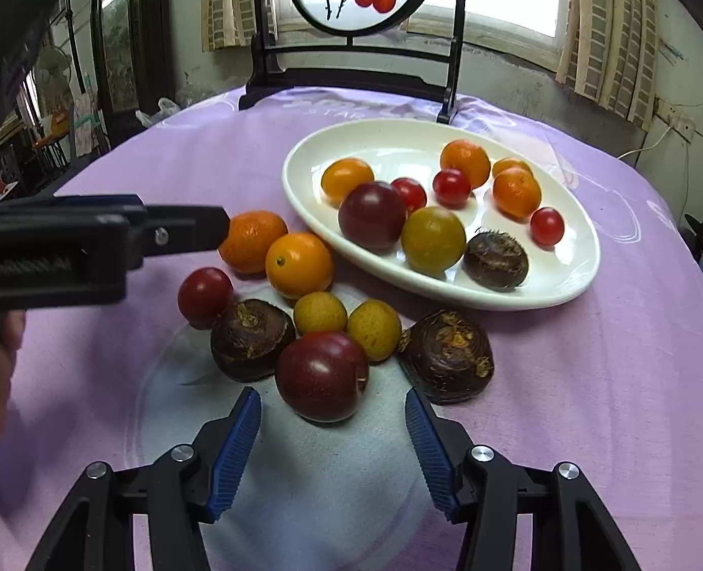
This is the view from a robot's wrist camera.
The point at (242, 418) appears at a camera distance of 9.3 cm.
The estimated distance from the point at (465, 351) to the point at (242, 418) is 9.6 cm.
The depth of the point at (257, 83) is 47.1 cm.
Measured from the camera, the point at (282, 321) is 14.7 cm away.
The distance between the camera and the point at (121, 459) comes out to 10.5 cm.
The point at (465, 351) has a depth from the camera of 13.0 cm.
Of the point at (295, 397) and the point at (405, 82), nearest the camera position is the point at (295, 397).
Measured in 3D, the distance from the point at (405, 82) to the point at (295, 397) is 49.4 cm.
